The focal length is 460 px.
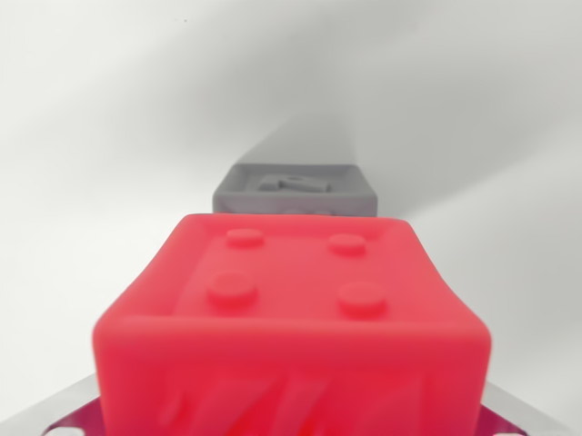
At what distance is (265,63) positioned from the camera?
0.186 metres

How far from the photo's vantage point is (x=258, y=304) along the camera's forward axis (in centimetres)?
7.1

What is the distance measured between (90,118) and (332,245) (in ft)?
0.483

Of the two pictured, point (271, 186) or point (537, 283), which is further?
point (537, 283)

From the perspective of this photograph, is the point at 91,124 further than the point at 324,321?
Yes

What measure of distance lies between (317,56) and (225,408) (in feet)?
0.493

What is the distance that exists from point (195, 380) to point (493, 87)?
17.1cm

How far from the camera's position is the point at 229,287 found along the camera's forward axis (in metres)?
0.071

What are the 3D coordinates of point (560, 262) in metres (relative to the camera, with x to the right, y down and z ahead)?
(0.119, 0.020, 0.211)

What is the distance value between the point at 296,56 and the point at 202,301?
139mm

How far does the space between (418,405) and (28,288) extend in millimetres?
207

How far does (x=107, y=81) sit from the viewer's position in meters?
0.189

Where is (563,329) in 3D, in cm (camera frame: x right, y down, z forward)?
(12.7, 5.3, 22.2)

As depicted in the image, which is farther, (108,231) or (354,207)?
(108,231)

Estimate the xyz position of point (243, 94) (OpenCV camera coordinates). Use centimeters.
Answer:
(-2.3, -5.1, 19.0)

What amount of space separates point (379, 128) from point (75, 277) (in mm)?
155

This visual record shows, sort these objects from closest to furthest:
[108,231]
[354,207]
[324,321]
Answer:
[324,321] → [354,207] → [108,231]

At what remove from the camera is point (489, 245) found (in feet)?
0.686

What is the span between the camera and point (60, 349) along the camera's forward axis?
0.750 feet

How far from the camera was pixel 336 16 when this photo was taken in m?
0.180

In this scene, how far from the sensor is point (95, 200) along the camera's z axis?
0.204 metres

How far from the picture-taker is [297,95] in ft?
0.622

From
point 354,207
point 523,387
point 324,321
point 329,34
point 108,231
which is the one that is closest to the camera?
point 324,321
